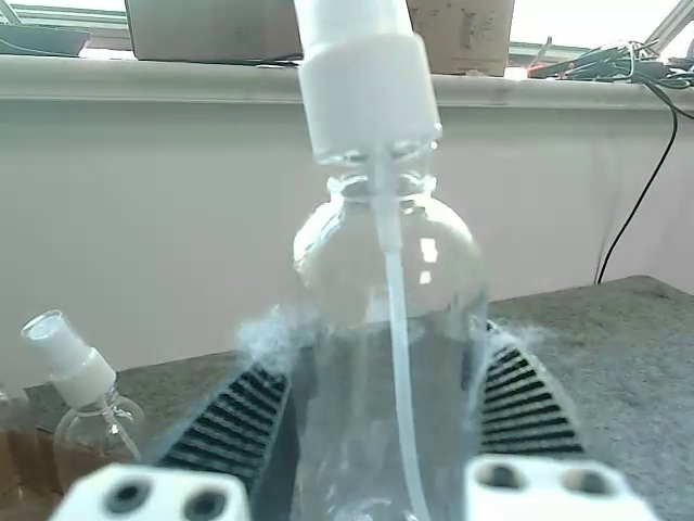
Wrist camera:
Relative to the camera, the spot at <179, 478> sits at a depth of 78 millimeters.
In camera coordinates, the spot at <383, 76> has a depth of 94 millimeters.
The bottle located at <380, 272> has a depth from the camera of 105 millimeters.
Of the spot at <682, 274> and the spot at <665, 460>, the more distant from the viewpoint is the spot at <682, 274>.
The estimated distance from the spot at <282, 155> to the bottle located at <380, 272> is 352 millimeters.
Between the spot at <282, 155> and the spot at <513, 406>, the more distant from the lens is the spot at <282, 155>.
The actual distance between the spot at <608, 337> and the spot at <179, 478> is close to 542 millimeters.
